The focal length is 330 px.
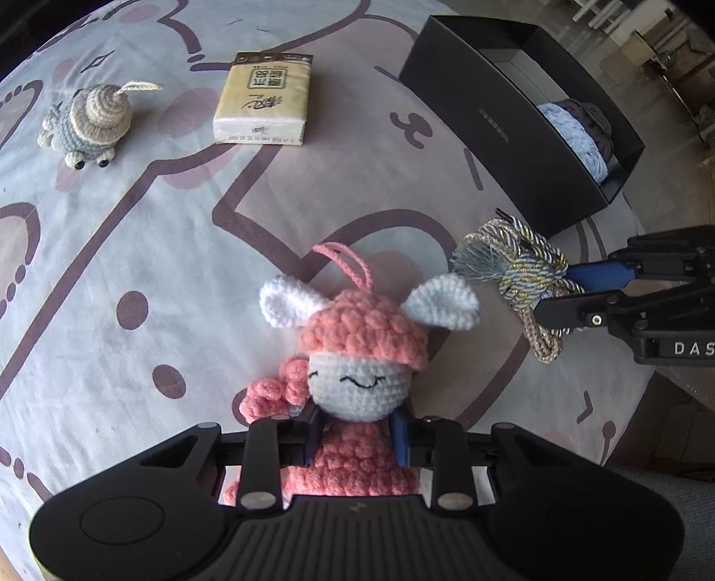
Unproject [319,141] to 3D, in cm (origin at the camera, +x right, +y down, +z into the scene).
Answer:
(-2.3, -11.8, 18.9)

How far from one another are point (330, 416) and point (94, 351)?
0.14 meters

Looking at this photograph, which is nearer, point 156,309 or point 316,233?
point 156,309

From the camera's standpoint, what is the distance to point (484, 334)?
0.637 feet

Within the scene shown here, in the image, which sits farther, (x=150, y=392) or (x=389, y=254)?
(x=389, y=254)

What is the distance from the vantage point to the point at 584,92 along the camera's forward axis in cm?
22.9

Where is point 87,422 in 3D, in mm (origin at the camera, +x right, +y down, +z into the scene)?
(-148, 54, 134)

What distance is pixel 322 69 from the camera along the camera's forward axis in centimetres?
20.2

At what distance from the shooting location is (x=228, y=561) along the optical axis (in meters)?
0.04

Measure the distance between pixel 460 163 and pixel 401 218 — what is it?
74mm

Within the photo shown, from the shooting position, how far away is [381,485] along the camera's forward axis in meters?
0.12

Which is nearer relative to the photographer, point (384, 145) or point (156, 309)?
point (156, 309)

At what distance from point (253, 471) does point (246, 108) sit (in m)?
0.18

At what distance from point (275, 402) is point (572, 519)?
4.93 inches

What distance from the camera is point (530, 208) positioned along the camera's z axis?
210mm

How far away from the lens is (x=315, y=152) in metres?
0.19

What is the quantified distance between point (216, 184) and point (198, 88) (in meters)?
0.10

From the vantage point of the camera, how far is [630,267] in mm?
149

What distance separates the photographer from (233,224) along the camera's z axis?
16.8cm

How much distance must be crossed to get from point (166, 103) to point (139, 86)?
0.06 metres

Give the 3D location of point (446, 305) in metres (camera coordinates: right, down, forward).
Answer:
(0.038, -0.008, 0.137)
